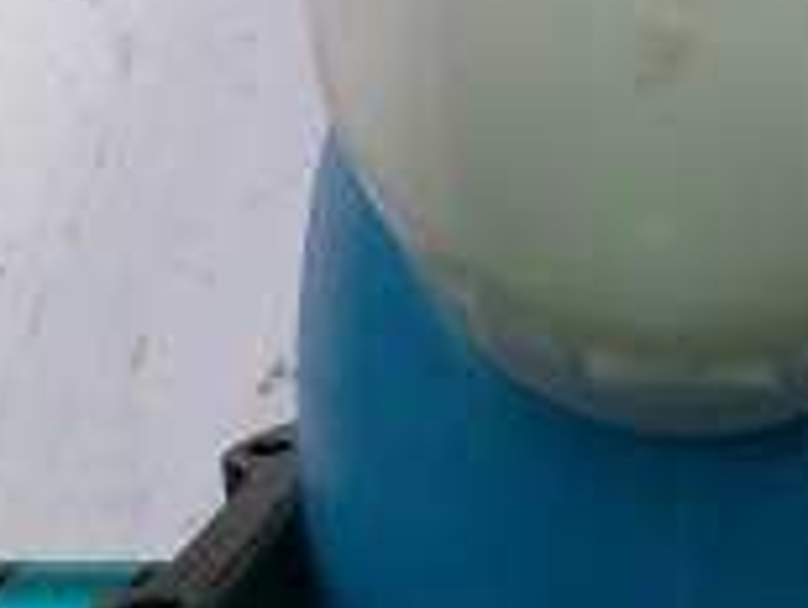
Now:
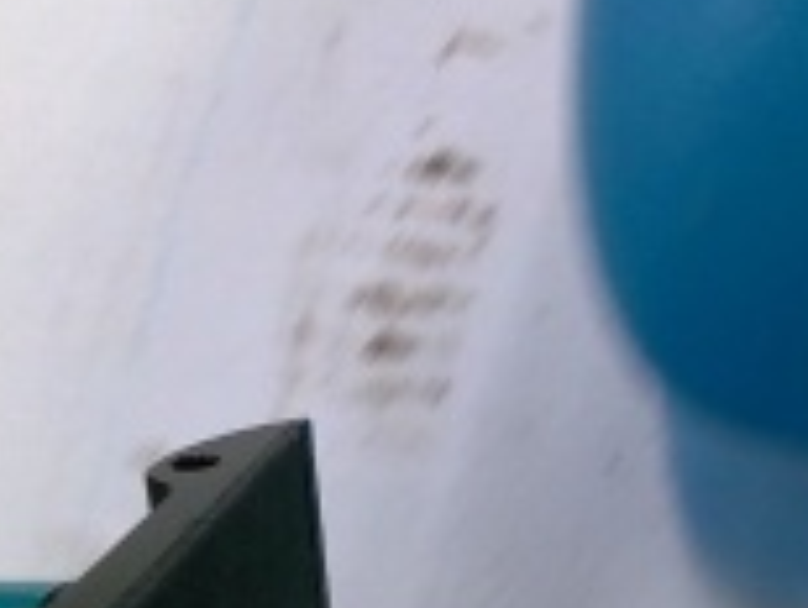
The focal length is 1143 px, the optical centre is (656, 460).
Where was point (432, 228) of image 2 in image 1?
hidden
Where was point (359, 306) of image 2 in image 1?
out of view
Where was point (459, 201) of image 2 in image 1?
hidden
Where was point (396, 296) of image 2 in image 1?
out of view
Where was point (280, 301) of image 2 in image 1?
out of view
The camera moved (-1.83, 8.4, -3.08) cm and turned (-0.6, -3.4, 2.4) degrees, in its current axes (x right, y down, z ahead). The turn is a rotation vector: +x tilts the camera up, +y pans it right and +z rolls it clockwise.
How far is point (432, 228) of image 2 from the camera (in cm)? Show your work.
Same point in image 1: hidden, so can't triangulate
Depth ~ 26.8 cm
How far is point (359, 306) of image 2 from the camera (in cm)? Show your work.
Same point in image 1: out of view, so can't triangulate
Depth ~ 26.4 cm
